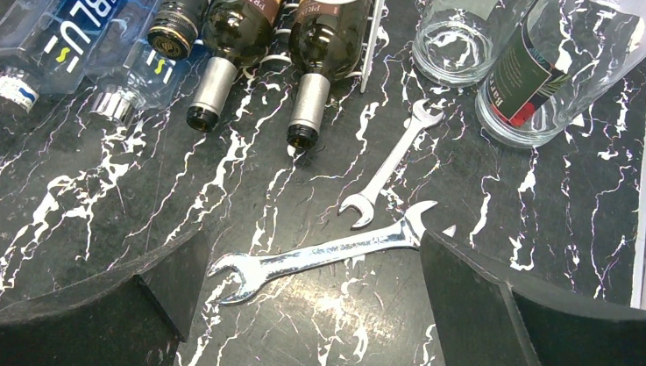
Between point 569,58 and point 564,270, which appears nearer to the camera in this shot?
point 569,58

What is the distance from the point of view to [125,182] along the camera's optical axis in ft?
1.19

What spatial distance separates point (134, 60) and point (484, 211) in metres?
0.35

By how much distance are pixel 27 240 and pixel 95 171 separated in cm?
8.2

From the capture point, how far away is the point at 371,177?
1.246ft

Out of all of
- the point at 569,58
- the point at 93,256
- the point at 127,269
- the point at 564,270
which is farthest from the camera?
the point at 564,270

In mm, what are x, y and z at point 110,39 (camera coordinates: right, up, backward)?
(-198, 133, -350)

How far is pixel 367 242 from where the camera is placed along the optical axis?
13.66 inches

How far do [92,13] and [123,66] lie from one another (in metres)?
0.11

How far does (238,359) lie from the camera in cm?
30.4

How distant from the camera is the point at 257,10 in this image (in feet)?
1.21

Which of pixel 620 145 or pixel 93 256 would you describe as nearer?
pixel 93 256

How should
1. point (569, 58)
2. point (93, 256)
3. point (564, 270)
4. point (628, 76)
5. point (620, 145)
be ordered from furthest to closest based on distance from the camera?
point (628, 76)
point (620, 145)
point (564, 270)
point (93, 256)
point (569, 58)

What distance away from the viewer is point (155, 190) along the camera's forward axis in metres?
0.36

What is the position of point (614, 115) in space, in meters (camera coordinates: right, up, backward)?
(0.332, 0.077, -0.432)

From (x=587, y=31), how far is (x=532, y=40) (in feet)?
0.13

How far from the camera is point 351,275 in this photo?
1.107 ft

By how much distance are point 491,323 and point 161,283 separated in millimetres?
86

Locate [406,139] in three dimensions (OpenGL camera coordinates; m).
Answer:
(0.087, 0.045, -0.400)

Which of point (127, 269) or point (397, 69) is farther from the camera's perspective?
point (397, 69)

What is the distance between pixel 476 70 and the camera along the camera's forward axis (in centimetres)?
41.9

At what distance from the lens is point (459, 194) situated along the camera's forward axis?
37.7 centimetres

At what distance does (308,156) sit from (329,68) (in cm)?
8.8
